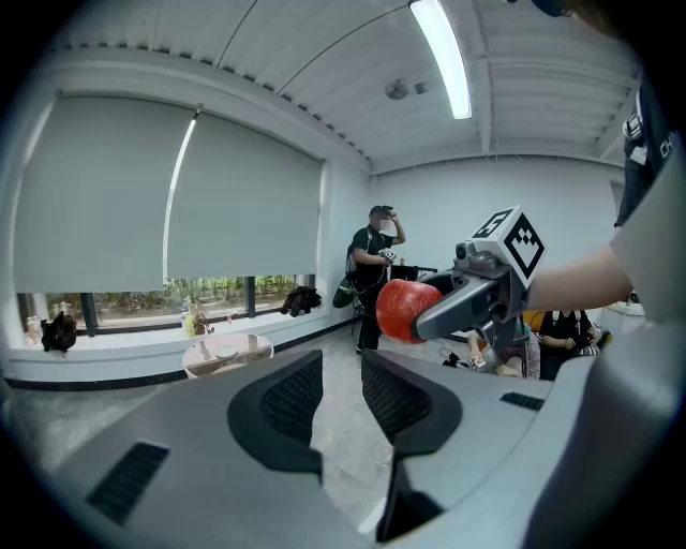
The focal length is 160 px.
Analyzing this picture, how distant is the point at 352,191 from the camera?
9.044 feet

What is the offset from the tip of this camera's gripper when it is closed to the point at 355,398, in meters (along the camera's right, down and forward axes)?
(0.095, 1.115, 1.195)

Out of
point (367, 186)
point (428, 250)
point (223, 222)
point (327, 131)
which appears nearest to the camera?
point (223, 222)

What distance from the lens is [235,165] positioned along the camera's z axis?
1.449 meters

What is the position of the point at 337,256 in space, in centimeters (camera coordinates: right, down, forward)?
(-11.7, -28.6, 260.6)

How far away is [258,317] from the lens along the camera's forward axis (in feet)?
6.204

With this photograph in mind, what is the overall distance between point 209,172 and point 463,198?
358.2 centimetres

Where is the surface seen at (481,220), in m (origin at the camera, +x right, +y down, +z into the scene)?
(2.223, -0.876, 2.086)

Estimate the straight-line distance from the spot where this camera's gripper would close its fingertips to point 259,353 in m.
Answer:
1.262

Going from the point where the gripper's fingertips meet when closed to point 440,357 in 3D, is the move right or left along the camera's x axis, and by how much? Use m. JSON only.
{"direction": "right", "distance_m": 1.336}

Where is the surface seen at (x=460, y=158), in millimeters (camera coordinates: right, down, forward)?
(2060, -2069, 2140)

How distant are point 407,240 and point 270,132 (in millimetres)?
2797

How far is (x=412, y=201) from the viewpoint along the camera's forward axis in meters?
2.778

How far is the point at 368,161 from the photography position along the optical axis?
2899mm

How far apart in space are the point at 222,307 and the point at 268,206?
4.566 feet

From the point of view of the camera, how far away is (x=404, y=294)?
0.169m

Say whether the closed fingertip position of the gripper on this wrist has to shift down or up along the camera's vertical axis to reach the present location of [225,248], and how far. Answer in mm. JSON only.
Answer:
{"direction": "up", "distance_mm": 341}

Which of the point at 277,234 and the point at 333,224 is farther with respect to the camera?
the point at 333,224

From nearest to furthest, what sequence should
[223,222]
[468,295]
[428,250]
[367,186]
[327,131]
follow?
[468,295]
[223,222]
[327,131]
[428,250]
[367,186]

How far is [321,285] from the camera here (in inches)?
101.50

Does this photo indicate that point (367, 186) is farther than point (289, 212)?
Yes

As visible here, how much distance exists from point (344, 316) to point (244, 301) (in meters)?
1.700

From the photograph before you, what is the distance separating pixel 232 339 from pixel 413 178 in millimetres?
3676

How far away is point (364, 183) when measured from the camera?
3.049m

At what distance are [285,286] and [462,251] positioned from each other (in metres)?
2.448

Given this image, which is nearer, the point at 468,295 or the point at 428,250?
the point at 468,295

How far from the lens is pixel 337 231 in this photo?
2.550m
